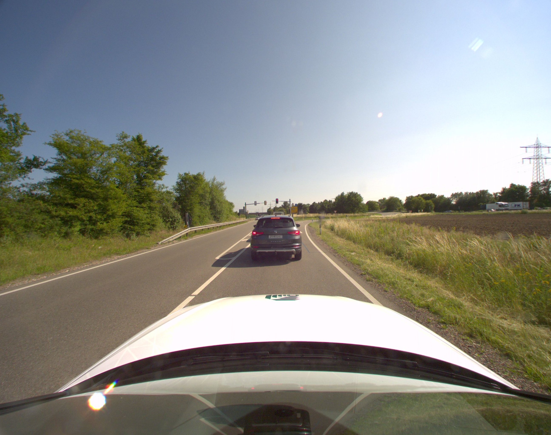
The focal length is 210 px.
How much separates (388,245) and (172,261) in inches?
345

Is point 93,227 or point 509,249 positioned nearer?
point 509,249

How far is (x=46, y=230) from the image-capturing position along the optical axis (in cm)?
925

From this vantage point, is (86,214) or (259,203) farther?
(259,203)

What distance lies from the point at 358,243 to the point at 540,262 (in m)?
7.22

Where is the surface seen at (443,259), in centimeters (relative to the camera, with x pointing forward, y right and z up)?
(590, 471, -121)

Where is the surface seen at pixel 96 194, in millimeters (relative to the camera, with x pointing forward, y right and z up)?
(11889, -10534, 1273)

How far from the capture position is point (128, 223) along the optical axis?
1409cm

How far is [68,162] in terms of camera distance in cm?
1060

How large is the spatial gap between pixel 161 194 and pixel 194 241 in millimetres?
8717

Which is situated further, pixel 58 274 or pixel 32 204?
pixel 32 204

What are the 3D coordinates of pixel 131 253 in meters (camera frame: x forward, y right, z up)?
(9.73, -6.97, -1.73)

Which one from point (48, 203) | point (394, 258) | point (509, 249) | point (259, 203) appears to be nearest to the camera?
point (509, 249)

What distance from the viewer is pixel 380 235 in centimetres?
1059

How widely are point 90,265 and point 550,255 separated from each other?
41.8 ft

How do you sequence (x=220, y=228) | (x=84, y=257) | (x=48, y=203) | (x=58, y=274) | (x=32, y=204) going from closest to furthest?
1. (x=58, y=274)
2. (x=84, y=257)
3. (x=32, y=204)
4. (x=48, y=203)
5. (x=220, y=228)

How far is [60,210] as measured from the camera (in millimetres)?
10366

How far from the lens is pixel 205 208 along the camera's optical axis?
3402 centimetres

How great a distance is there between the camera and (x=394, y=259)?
24.1 ft

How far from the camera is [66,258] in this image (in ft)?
25.1

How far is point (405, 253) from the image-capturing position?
762cm

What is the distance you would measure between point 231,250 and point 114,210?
8.41 metres

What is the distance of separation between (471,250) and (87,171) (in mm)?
17811
